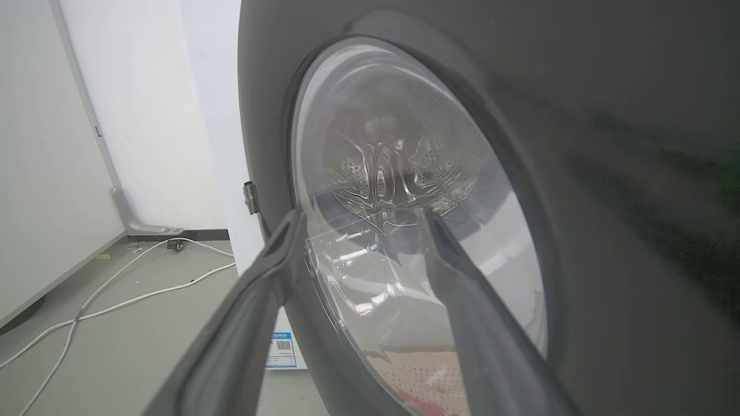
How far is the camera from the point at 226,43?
14.01 inches

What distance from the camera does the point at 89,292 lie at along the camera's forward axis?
88.2 centimetres

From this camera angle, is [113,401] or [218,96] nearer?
[218,96]

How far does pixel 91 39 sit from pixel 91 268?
77.9 centimetres

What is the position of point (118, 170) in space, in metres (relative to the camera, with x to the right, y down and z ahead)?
(-0.922, -0.108, 1.030)

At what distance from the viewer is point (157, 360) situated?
0.67m

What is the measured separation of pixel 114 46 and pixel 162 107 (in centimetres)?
21.6

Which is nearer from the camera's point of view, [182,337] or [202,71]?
[202,71]

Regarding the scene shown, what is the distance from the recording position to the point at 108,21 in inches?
32.20

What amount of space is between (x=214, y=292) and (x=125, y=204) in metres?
0.56

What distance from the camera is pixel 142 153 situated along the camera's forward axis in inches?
39.61

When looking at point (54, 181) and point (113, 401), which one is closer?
point (113, 401)

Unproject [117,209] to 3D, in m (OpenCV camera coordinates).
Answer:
(-0.949, 0.039, 1.055)

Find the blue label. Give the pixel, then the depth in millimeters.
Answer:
[284,349], 586 millimeters

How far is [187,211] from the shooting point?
110.7 centimetres

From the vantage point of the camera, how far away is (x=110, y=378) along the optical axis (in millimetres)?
623

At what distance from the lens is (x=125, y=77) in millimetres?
896

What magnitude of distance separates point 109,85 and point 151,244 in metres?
0.60
